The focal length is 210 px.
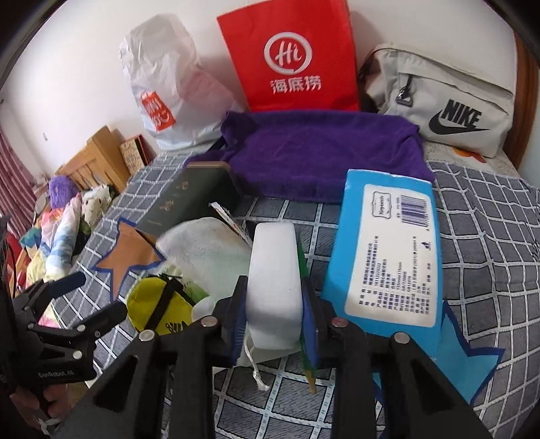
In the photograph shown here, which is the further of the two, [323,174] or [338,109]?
[338,109]

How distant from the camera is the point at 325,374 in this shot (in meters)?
0.134

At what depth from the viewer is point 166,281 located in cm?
16.8

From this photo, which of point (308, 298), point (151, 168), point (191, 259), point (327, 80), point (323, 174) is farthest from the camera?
point (151, 168)

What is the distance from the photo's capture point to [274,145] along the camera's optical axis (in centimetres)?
34.7

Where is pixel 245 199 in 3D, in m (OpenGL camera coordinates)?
(-0.039, 0.041, -0.278)

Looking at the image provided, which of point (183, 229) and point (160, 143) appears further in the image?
point (160, 143)

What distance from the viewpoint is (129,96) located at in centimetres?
50.8

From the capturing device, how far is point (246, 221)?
25.4 cm

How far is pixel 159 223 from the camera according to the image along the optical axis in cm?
19.7

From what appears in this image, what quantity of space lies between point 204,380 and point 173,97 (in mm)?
428

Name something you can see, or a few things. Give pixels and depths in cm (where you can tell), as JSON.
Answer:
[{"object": "purple towel", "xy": [321, 152], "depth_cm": 30.3}, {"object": "blue tissue pack", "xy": [392, 243], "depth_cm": 13.2}, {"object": "white sponge block", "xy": [275, 270], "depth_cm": 11.6}, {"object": "checkered cloth", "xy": [489, 236]}]

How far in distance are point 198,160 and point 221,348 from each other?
0.303m

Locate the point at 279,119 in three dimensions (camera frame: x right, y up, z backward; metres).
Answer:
(0.011, 0.220, -0.373)

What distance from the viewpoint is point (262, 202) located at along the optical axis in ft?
0.879

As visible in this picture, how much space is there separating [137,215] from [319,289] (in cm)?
33.8

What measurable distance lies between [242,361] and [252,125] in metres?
0.410

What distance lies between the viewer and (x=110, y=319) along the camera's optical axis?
0.361 feet
